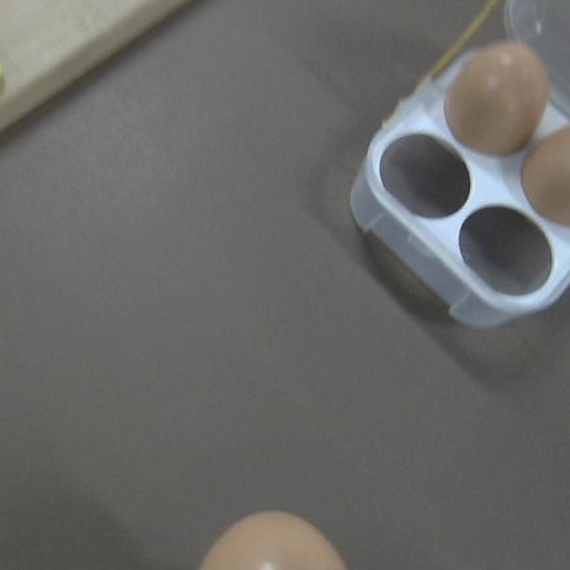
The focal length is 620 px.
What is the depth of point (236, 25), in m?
0.33
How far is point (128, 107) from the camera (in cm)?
30.7
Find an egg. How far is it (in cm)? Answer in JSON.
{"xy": [497, 97], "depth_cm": 26.4}
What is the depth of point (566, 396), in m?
0.28
